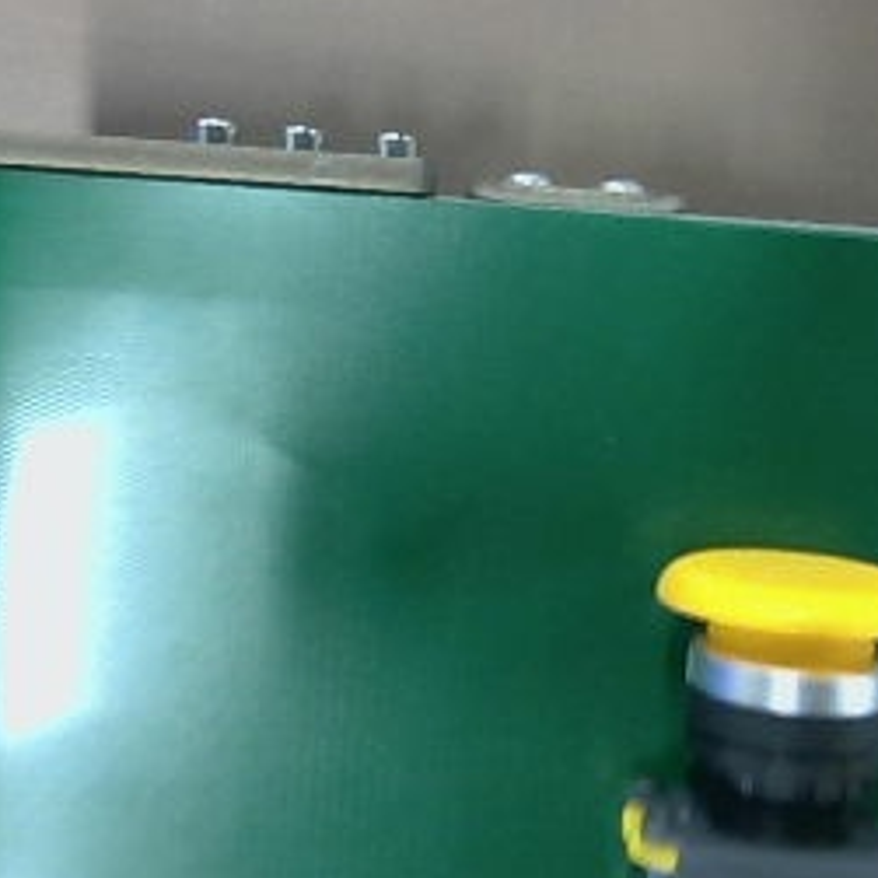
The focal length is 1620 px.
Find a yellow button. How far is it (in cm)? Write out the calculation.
Position in the image: (802, 610)
Edge pixels: (787, 668), (802, 553)
Size in pixels = √((802 − 787)² + (668 − 553)²) = 116 px
Real size ≈ 1.8 cm
Distance = focal length × real size ÷ size in pixels = 1620 × 1.8 ÷ 116 = 25.1 cm
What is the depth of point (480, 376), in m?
0.251
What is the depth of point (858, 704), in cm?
24.3
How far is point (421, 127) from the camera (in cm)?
31.8
